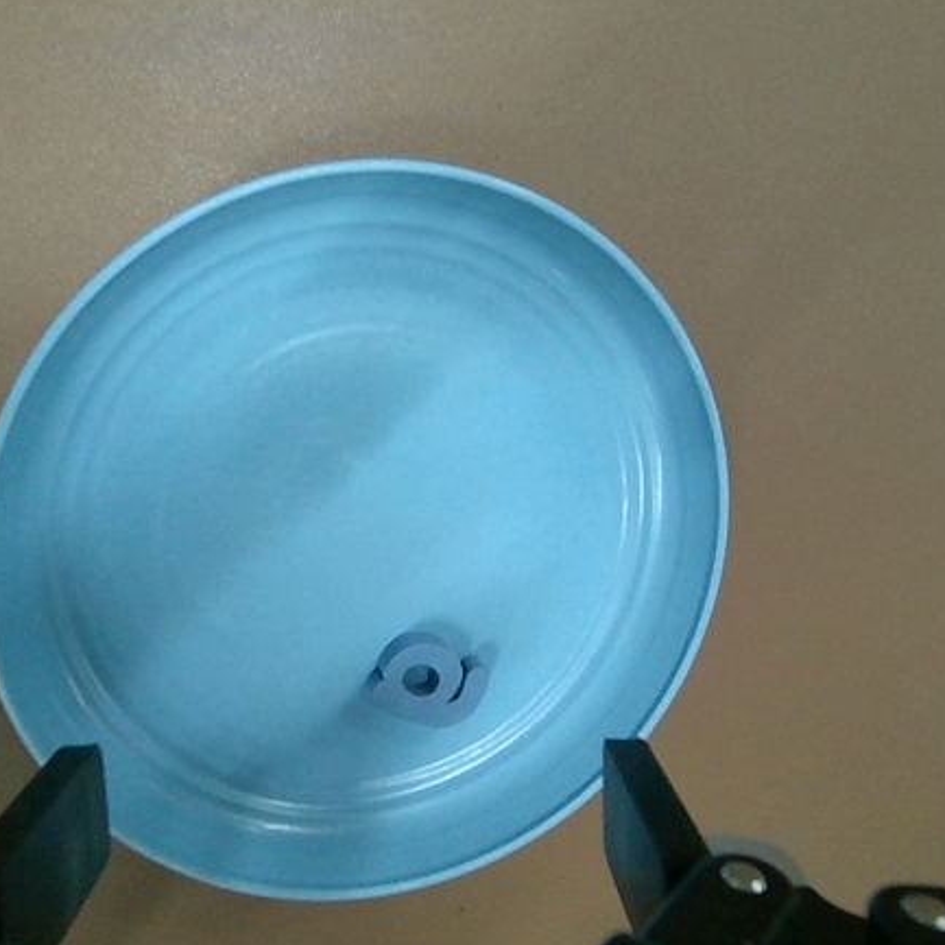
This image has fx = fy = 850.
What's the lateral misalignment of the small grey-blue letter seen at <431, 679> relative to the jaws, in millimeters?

right: 17 mm

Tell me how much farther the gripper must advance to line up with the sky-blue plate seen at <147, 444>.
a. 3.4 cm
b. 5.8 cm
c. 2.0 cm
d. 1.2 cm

b.

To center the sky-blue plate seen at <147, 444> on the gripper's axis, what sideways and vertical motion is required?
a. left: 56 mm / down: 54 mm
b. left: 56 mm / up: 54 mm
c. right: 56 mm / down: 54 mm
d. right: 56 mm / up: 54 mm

b.

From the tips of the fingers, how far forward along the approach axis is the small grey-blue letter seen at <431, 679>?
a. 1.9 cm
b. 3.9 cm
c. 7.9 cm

c.

